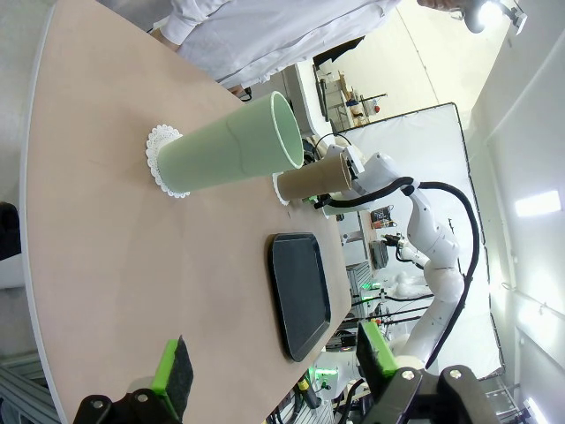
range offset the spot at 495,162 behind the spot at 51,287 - 300.4 cm
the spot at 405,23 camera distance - 447.0 cm
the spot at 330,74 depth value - 486.5 cm
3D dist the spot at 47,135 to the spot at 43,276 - 12.1 cm
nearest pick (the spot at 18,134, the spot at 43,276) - the spot at 43,276
